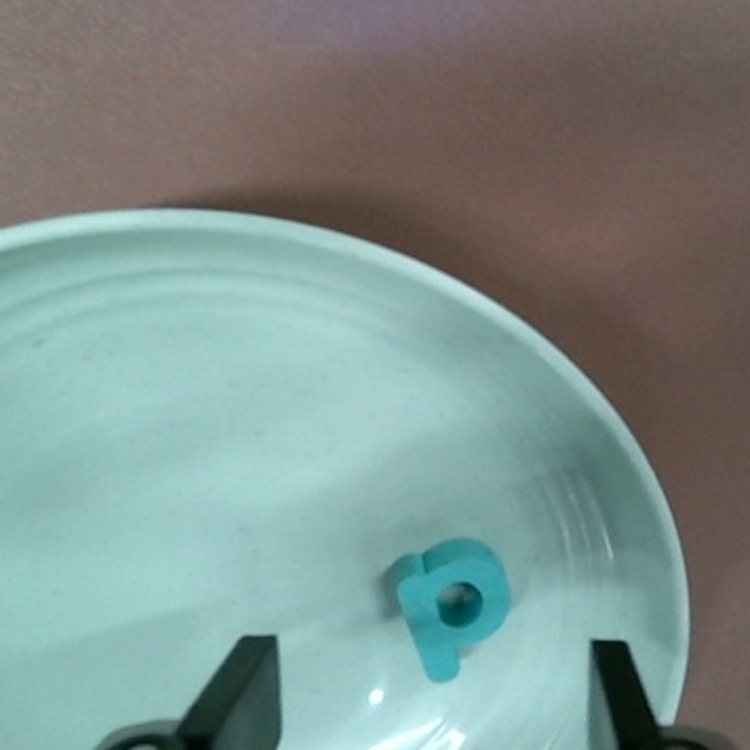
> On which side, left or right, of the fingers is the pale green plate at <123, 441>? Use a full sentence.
For alignment with the pale green plate at <123, 441>, the direction of travel is left.
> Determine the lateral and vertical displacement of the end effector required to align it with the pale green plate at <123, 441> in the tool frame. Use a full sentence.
The sideways and vertical offset from the gripper's axis to the pale green plate at <123, 441> is 6.5 cm left and 4.7 cm up.
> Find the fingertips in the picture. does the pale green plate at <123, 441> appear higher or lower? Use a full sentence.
In the picture, the pale green plate at <123, 441> appears higher than the fingertips.
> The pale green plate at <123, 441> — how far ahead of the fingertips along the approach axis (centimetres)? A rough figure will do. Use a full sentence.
The forward distance from the fingertips along the gripper's pointing direction to the pale green plate at <123, 441> is 1 centimetre.
